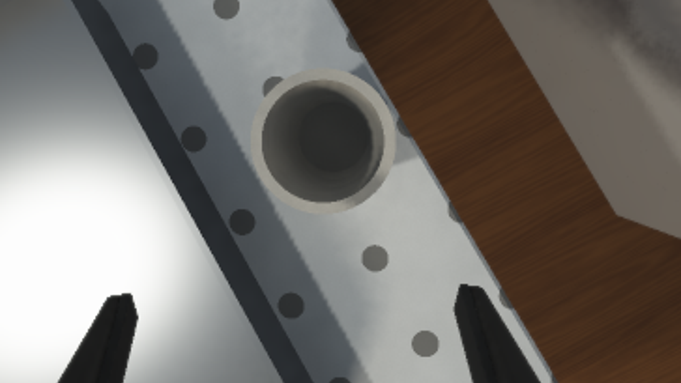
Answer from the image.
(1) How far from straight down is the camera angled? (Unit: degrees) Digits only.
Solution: 7
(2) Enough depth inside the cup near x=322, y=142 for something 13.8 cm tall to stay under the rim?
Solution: No
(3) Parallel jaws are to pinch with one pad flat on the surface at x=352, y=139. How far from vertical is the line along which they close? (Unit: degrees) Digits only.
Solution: 0
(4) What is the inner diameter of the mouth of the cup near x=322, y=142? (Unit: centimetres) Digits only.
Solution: 4.4
